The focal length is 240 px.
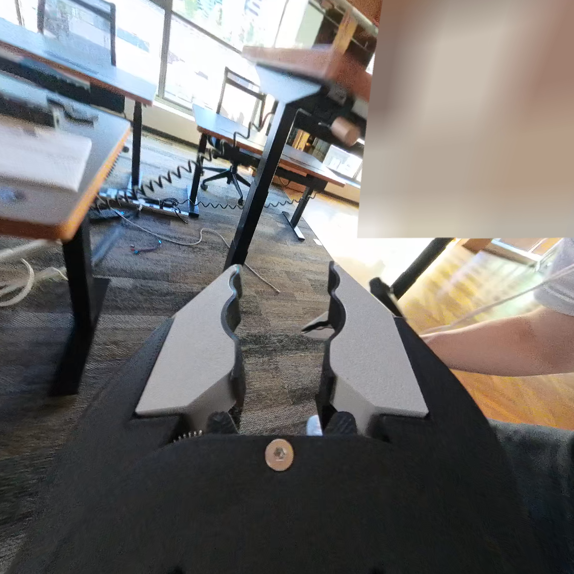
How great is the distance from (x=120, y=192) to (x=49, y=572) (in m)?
2.174

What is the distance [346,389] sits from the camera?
0.068 meters

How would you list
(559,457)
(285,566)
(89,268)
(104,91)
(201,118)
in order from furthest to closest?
(201,118) > (104,91) > (89,268) > (559,457) > (285,566)

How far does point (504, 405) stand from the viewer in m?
1.709

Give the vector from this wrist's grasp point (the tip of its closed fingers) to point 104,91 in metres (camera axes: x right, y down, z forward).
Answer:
(-0.994, -1.051, 1.157)

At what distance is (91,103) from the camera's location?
133.6 cm

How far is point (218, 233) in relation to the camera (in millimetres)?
1890

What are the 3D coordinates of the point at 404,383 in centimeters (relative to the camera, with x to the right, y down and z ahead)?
(3.3, 2.7, 6.8)

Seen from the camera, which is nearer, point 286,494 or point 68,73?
point 286,494

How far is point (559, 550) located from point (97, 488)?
55.1cm

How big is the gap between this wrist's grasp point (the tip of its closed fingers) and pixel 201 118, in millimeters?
1986

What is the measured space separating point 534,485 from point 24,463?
1.122 meters

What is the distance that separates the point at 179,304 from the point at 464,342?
1.182m

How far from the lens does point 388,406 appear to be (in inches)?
2.47

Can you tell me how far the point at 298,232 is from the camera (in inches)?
98.85

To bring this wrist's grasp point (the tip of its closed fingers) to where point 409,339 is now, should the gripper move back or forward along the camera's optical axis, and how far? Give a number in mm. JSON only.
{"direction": "back", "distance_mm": 71}

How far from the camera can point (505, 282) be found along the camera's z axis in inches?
183.55

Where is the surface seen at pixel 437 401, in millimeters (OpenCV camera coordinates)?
(40, 30, 64)

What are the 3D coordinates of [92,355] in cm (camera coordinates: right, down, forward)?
(-72.4, 25.6, 89.5)

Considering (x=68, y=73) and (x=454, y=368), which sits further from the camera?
(x=68, y=73)

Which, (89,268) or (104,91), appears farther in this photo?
(104,91)

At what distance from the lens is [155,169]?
2311 mm

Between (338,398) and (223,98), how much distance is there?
2.981m

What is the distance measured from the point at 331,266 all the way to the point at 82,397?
3.393 ft

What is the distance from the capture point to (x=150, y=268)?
1.344 m

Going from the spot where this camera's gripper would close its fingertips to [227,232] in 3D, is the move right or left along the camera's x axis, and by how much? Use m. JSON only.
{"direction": "left", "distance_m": 0.485}

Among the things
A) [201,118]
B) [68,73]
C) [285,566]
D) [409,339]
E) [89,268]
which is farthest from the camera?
[201,118]
